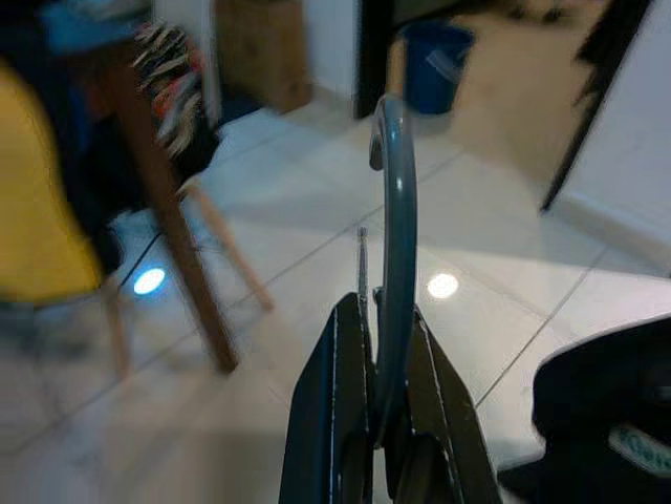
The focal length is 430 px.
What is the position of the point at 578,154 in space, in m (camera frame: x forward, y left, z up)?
(1.066, -0.610, 0.241)

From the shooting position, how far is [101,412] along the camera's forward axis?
854 mm

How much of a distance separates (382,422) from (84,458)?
3.155 ft

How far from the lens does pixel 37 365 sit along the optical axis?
0.932m

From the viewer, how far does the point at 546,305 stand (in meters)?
1.002

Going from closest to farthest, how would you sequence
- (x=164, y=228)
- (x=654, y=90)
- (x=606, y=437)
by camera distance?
(x=606, y=437)
(x=164, y=228)
(x=654, y=90)

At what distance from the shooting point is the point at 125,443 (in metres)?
0.822

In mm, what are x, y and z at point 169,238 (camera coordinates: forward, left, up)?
(650, 259, 17)

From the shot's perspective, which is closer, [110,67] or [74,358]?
[110,67]

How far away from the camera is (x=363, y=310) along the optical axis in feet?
0.296

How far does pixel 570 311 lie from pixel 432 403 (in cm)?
105.1

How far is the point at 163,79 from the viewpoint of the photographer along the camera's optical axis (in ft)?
2.254

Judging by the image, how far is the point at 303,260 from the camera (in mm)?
1124

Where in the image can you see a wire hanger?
[397,210]

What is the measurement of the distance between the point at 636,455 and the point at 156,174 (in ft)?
1.982

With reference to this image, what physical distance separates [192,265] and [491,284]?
2.348 ft

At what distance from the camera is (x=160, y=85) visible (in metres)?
0.687

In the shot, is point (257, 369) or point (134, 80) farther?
point (257, 369)
